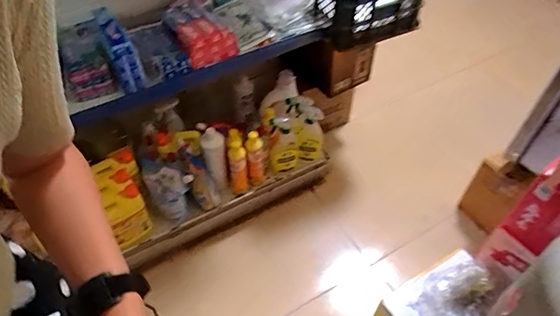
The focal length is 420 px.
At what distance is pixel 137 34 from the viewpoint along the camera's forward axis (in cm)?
116.8

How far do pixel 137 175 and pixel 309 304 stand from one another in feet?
2.818

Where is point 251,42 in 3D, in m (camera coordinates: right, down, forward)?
(-0.079, -0.316, 1.153)

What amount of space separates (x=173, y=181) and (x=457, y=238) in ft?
3.797

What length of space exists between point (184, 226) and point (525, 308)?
1021 mm

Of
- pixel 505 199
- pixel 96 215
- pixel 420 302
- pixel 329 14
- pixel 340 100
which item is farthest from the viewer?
pixel 340 100

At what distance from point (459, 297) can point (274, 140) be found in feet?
2.353

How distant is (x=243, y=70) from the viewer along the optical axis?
4.550 feet

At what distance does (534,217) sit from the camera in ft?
3.205

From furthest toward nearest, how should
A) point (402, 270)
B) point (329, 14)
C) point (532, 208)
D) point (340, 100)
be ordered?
point (402, 270), point (340, 100), point (329, 14), point (532, 208)

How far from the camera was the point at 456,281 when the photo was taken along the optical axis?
1076mm

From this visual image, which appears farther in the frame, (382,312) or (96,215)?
(382,312)

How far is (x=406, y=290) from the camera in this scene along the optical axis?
3.668 feet

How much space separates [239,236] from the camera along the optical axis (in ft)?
5.394

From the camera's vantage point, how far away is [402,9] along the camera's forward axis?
1192 millimetres

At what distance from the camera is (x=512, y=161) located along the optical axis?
1.402 meters

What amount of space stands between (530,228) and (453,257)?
0.748 ft

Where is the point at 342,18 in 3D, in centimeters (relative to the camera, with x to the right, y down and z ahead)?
(17.0, -37.9, 115.5)

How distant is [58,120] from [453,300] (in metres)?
1.048

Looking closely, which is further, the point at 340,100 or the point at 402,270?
the point at 402,270

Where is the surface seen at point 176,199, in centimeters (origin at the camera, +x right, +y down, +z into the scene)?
(-32.6, 13.2, 131.3)

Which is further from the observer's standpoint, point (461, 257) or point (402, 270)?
point (402, 270)

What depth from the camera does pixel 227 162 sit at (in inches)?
54.17
